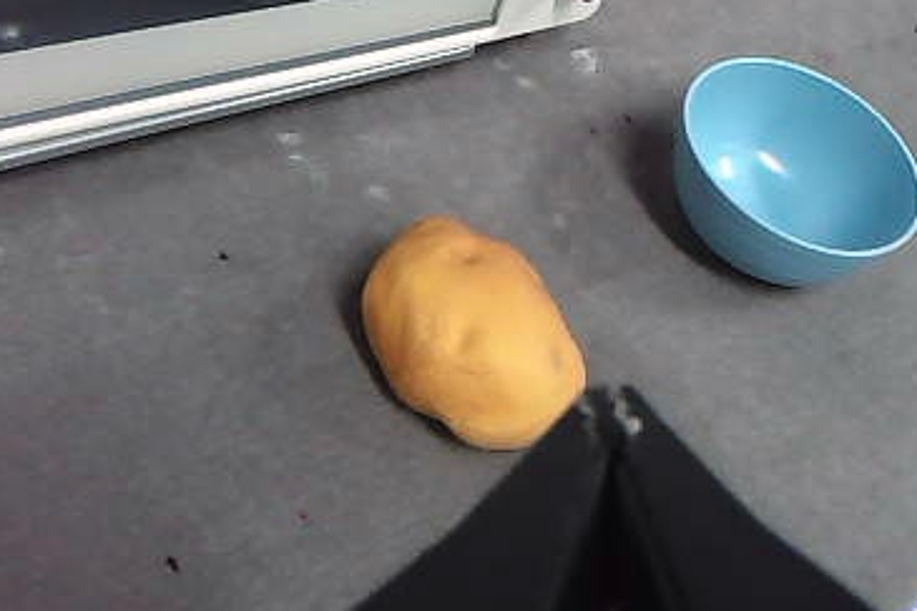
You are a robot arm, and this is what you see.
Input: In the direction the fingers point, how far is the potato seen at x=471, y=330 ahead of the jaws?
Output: Around 256 millimetres forward.
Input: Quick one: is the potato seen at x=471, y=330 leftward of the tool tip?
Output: Yes.
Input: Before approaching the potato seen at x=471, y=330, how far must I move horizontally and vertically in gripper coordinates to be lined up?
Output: Move the gripper 50 millimetres left and 115 millimetres down.
